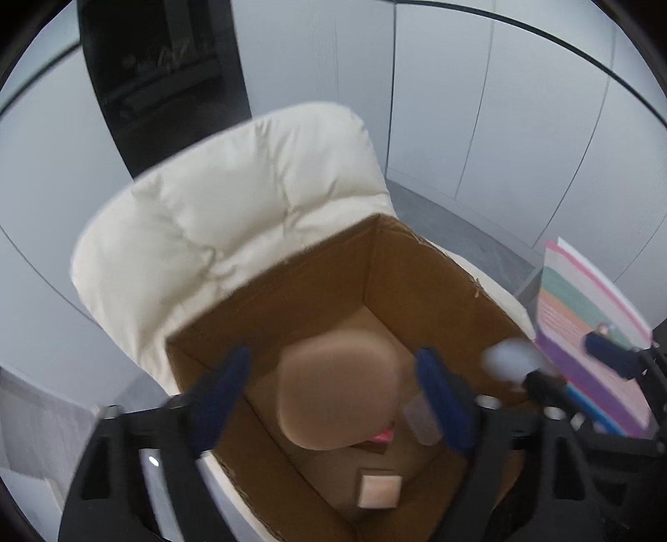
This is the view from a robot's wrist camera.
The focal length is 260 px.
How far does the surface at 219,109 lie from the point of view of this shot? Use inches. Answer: Approx. 20.3 inches
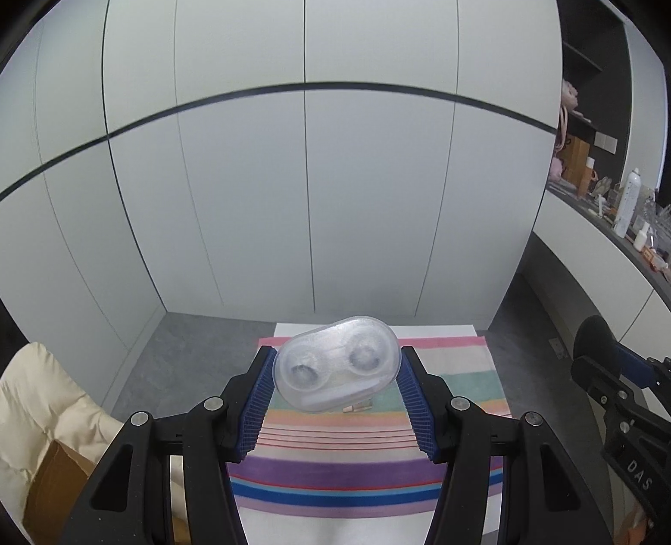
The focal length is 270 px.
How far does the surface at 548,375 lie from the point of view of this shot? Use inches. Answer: Approx. 36.9 inches
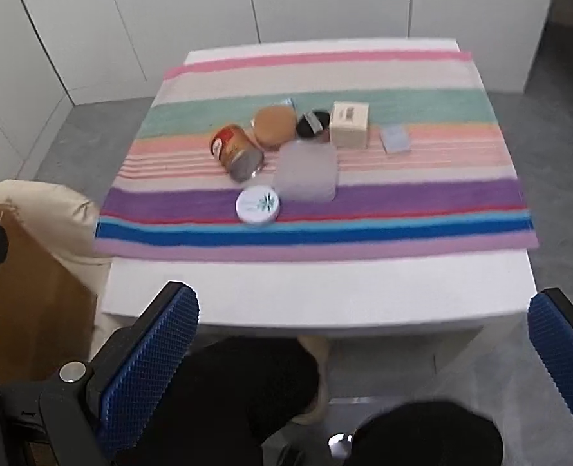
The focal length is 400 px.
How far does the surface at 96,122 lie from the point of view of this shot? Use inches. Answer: Approx. 54.2 inches
